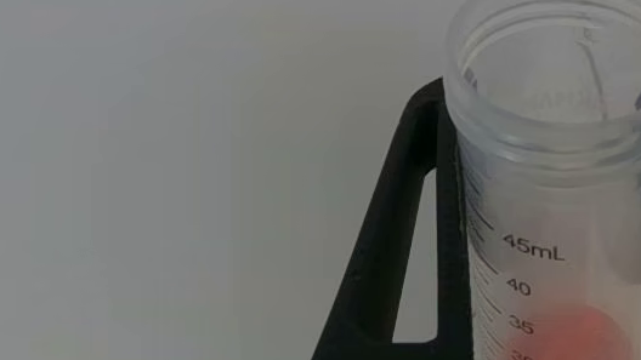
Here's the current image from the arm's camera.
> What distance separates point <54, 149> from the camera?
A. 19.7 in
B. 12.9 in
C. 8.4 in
B.
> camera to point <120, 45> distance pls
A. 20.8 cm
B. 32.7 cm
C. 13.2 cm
B.
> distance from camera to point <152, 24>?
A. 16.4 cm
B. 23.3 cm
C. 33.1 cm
C.
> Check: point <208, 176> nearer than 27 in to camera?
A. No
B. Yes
B.
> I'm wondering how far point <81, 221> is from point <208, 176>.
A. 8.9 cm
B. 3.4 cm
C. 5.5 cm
C.
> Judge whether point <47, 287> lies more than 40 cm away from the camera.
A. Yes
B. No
B.
